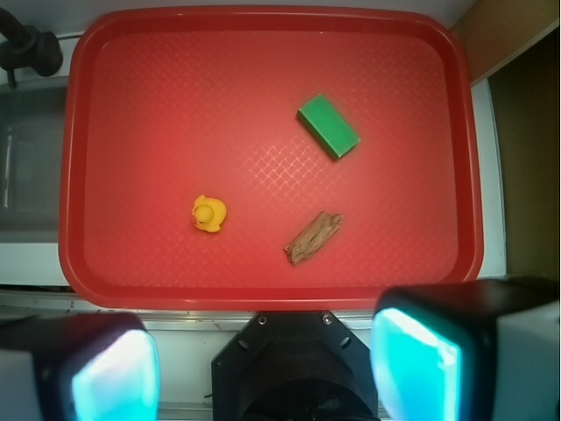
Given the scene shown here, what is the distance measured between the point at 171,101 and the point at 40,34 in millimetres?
164

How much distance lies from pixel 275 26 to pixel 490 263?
0.327 metres

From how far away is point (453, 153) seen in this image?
0.922 ft

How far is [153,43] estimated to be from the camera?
0.286 metres

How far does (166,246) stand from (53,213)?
0.423 feet

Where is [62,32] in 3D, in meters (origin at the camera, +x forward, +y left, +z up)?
(0.291, 0.225, 0.201)

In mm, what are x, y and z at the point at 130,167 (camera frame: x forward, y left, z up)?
(275, 132, 46)

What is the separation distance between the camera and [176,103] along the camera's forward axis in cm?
28.1

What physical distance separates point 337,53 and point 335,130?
8.7 cm

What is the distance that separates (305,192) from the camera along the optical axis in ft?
0.905

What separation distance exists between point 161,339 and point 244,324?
0.081 metres

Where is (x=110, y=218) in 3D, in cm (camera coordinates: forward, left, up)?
(27.1, 14.8, -0.4)

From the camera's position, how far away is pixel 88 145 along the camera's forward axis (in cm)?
27.6

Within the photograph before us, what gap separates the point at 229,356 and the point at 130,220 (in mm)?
154

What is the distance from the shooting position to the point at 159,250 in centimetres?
27.0

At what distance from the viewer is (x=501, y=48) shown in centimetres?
22.9

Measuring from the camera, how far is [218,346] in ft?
0.884

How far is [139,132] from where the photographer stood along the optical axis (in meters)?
0.278
